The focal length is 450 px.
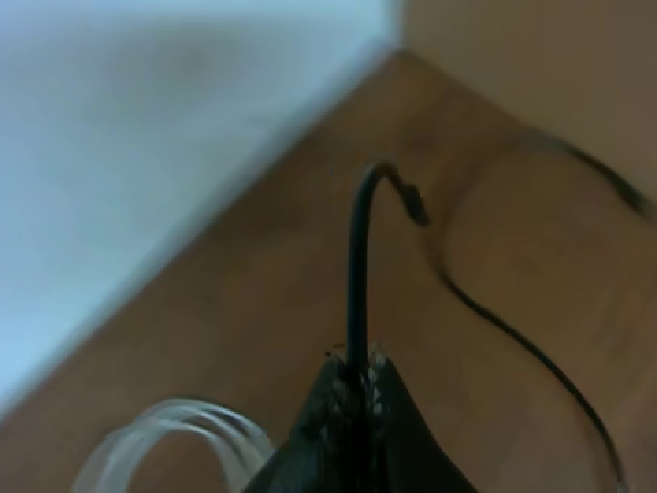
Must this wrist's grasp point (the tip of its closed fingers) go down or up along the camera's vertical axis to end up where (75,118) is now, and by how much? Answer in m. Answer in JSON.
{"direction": "up", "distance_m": 0.102}

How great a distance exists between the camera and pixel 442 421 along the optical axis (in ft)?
0.949

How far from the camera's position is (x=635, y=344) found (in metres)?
0.289

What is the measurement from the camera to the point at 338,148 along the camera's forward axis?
0.379 meters

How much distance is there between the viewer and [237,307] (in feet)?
1.108

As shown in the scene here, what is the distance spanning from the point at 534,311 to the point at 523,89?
0.175 m

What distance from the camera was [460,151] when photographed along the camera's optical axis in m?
0.362

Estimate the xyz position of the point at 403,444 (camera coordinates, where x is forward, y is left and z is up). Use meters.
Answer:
(0.064, -0.011, -0.029)

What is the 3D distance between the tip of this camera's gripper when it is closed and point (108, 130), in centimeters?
23.2

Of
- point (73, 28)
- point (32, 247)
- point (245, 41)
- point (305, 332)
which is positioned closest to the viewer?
point (73, 28)

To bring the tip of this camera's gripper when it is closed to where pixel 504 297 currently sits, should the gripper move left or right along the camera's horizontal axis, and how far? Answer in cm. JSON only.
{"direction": "right", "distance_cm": 12.2}

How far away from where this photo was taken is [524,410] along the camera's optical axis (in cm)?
28.5

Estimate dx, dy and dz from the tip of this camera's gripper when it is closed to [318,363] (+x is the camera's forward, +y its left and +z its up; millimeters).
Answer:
(220, 11, -48)

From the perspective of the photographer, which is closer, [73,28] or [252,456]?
[73,28]

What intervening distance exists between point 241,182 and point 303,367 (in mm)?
162

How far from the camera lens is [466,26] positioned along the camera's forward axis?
342 mm

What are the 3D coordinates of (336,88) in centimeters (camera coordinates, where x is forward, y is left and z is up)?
(40.2, -0.7, 14.3)

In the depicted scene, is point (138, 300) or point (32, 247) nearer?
point (32, 247)

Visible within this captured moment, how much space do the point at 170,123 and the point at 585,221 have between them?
303 mm

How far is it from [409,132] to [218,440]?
0.279 meters

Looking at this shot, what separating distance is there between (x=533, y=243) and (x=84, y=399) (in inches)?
13.67

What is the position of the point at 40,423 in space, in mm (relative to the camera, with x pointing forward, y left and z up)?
(324, 204, -126)

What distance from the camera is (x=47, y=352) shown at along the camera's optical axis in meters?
0.330

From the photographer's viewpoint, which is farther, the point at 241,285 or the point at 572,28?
the point at 241,285

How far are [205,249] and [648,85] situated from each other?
0.330 metres

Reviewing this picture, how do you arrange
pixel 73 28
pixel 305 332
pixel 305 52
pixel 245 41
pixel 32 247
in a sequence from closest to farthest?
pixel 73 28 → pixel 32 247 → pixel 245 41 → pixel 305 332 → pixel 305 52

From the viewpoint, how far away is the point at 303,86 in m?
0.370
